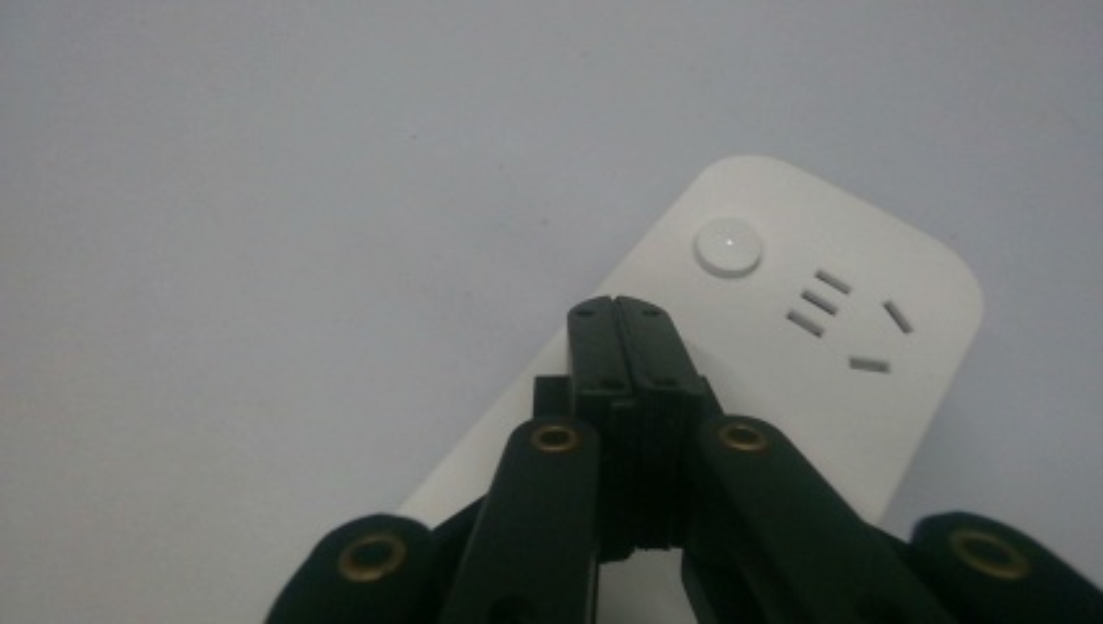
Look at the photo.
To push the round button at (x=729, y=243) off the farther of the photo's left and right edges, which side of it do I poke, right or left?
right

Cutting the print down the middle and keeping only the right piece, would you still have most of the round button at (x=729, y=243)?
yes

